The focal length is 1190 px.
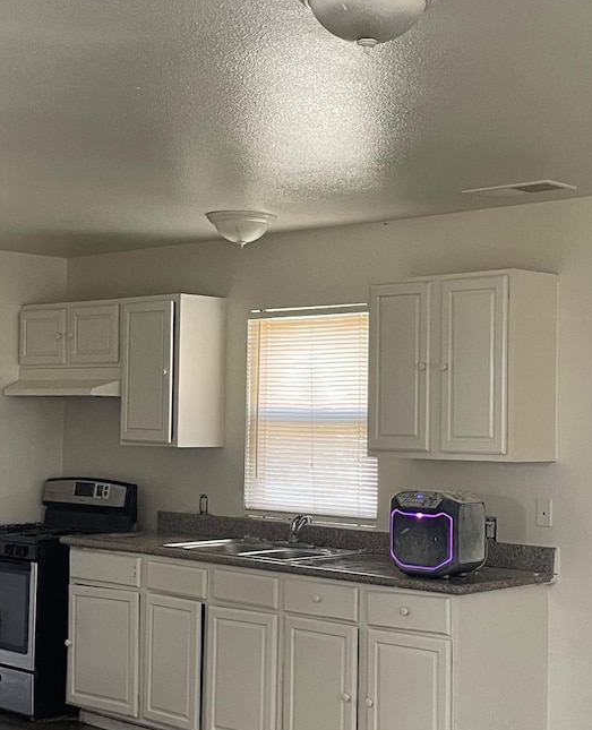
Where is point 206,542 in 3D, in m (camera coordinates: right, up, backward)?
(-0.44, -0.87, -5.85)

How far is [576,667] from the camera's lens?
4743 millimetres

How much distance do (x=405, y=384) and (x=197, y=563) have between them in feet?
4.15

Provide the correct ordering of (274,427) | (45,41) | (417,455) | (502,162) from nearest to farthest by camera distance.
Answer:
(45,41)
(502,162)
(417,455)
(274,427)

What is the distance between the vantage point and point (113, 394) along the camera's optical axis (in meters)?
6.22

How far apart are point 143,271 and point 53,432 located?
3.71 feet

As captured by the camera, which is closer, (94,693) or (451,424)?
(451,424)

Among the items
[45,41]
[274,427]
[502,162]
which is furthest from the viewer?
[274,427]

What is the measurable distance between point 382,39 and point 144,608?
3671 mm

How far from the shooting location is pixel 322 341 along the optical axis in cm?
579

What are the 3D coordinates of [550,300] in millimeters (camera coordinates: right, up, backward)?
(1046, 265, -4853)

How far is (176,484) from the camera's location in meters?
6.38

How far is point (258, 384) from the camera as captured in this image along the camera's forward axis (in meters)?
6.04

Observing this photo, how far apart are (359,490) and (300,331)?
860 mm

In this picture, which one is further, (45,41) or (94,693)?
(94,693)

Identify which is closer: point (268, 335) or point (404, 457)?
point (404, 457)

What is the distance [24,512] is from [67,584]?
0.88 m

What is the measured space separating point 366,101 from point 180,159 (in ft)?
3.32

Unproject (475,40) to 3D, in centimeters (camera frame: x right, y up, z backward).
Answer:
(44, 79, -286)

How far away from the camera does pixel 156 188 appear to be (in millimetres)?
4786

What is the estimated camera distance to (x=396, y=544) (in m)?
4.73

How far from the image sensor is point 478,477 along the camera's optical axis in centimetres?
511

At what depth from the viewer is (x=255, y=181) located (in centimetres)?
462
